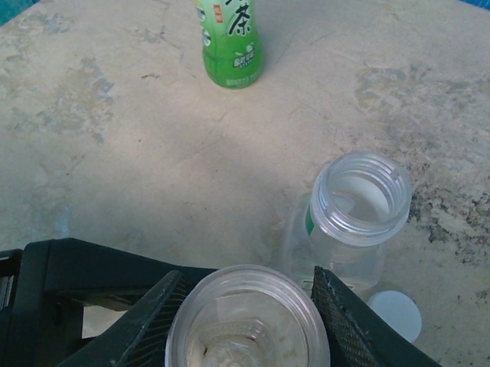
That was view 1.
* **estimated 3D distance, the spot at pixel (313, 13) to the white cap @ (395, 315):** 14.9 inches
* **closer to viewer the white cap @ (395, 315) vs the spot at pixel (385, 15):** the white cap @ (395, 315)
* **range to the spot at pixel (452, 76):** 13.9 inches
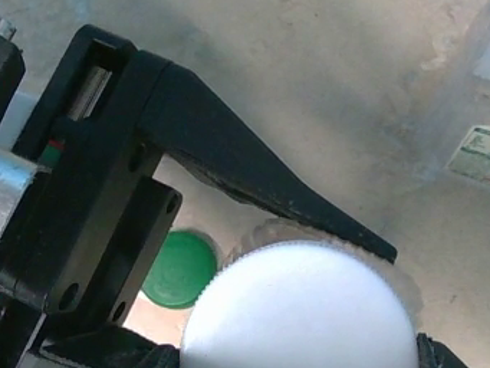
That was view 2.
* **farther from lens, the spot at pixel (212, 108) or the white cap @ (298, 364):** the spot at pixel (212, 108)
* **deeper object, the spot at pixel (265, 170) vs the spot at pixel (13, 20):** the spot at pixel (13, 20)
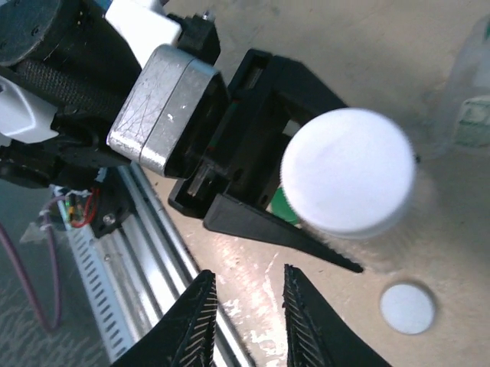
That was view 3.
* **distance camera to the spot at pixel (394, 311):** 9.4 inches
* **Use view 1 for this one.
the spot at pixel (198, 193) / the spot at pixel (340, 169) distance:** 7.6 inches
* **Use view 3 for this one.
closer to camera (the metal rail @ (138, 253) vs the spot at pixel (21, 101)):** the spot at pixel (21, 101)
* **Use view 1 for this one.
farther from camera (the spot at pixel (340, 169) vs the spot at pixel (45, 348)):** the spot at pixel (340, 169)
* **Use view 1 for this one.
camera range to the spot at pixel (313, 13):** 16.3 inches
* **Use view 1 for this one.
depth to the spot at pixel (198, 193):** 12.0 inches
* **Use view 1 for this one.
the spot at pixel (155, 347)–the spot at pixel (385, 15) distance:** 18.5 inches
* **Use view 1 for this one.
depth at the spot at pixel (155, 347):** 2.8 inches
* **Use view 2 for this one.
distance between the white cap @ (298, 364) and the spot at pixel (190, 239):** 8.4 inches
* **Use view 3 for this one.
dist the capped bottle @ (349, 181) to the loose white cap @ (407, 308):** 8.0 inches
